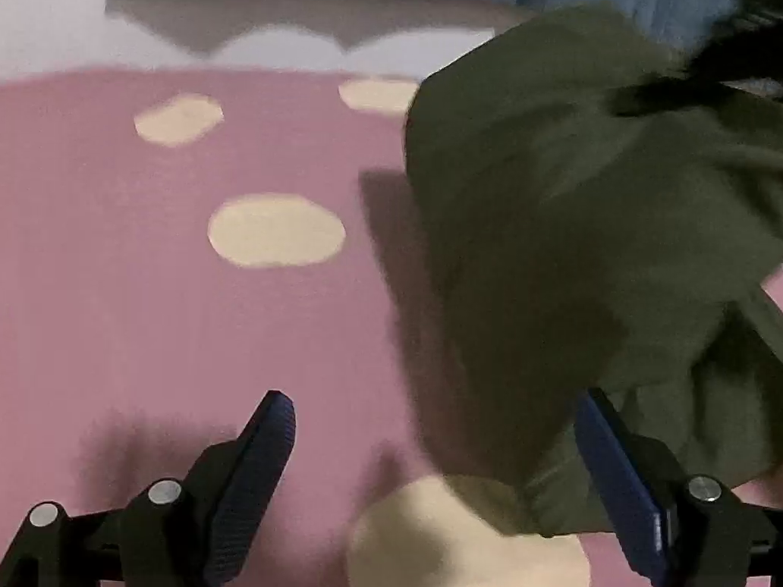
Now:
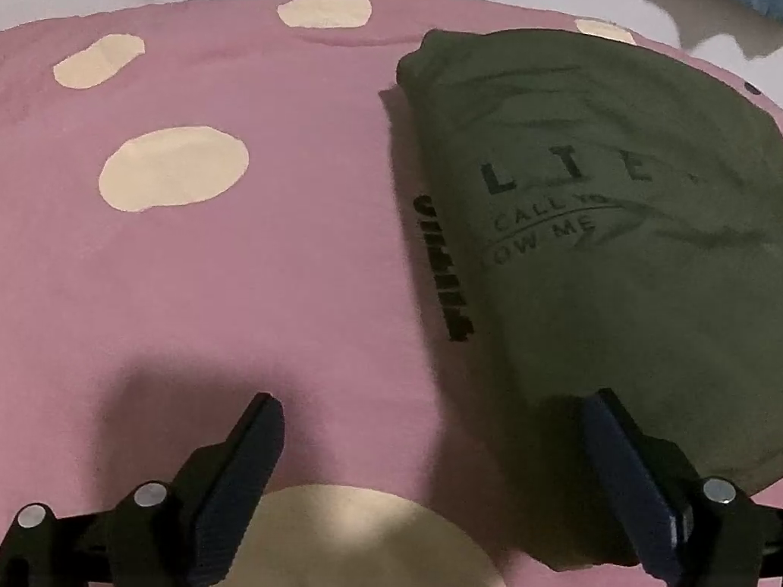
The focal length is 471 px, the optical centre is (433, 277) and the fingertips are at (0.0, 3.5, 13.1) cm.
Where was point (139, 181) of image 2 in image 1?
[247, 240]
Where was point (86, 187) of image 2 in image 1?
[194, 241]
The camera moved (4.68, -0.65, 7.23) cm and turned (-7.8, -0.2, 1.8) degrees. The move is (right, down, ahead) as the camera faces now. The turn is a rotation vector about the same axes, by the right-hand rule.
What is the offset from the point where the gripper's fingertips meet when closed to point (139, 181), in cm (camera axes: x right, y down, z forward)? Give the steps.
Match in image 1: (247, 240)
Lens distortion: too large to triangulate
Depth by eye ~ 24.1 cm
Right of the camera ~ -17.9 cm
Down from the camera ~ -5.8 cm
Offset = (right, down, depth) - fingertips = (-17.9, -5.8, 24.1) - (0.0, 3.5, 13.1) = (-17.9, -9.3, 11.0) cm
Between the fingers? no
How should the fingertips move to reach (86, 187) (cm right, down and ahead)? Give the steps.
Match in image 1: (194, 241)
Lens distortion: too large to triangulate
Depth by eye ~ 23.1 cm
Right of the camera ~ -21.6 cm
Down from the camera ~ -5.6 cm
Offset = (right, down, depth) - fingertips = (-21.6, -5.6, 23.1) - (0.0, 3.5, 13.1) = (-21.6, -9.1, 10.0) cm
Between the fingers? no
